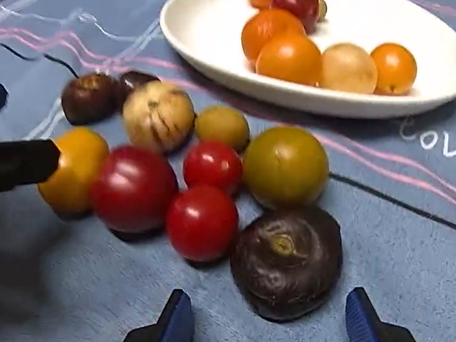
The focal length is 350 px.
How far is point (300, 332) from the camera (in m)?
0.13
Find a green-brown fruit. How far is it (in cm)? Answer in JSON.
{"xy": [285, 167], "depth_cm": 14.1}
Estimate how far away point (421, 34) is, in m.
0.28
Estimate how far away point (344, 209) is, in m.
0.16
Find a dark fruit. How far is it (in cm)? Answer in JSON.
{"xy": [287, 263], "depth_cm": 12.7}
